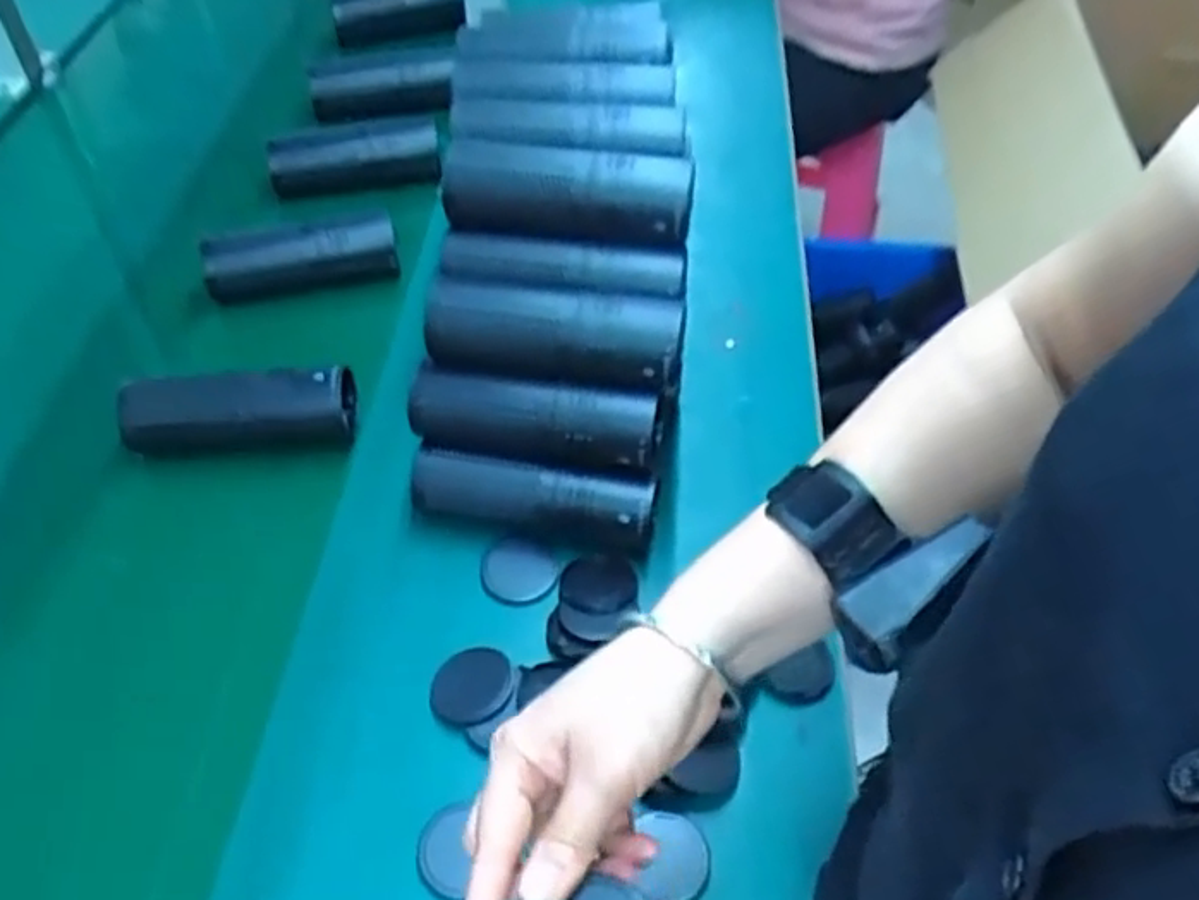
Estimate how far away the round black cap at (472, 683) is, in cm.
59.1
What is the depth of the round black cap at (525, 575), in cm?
65.3
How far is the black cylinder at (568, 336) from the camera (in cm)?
62.0
